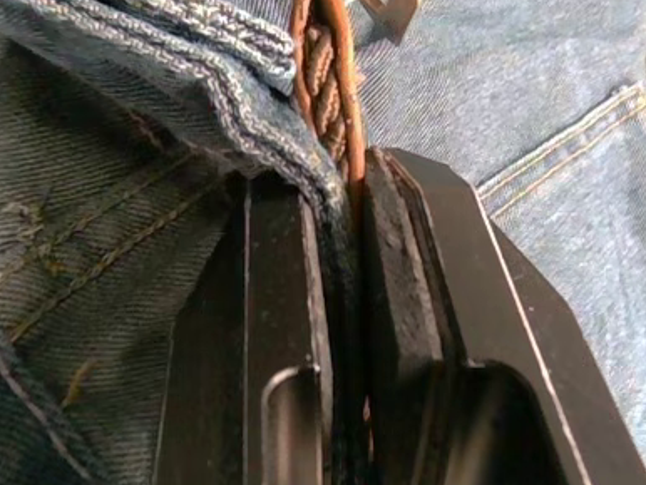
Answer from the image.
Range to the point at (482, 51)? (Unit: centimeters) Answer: ~18.4 cm
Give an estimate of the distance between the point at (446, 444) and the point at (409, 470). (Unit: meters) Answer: ~0.006 m
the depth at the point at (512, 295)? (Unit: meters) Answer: ~0.066 m
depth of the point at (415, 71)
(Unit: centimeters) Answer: ~16.3 cm
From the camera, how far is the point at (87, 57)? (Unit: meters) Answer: ~0.075 m
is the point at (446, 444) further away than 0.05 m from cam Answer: yes
